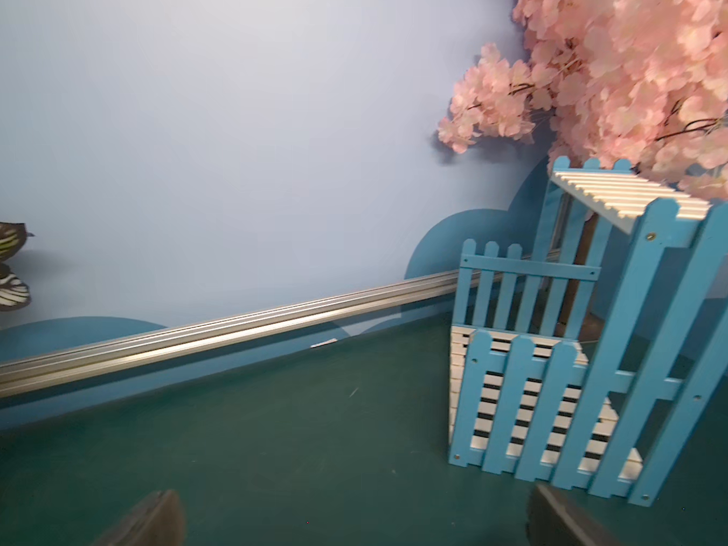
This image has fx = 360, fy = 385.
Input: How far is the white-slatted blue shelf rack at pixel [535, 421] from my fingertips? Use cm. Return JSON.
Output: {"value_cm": 31.9}
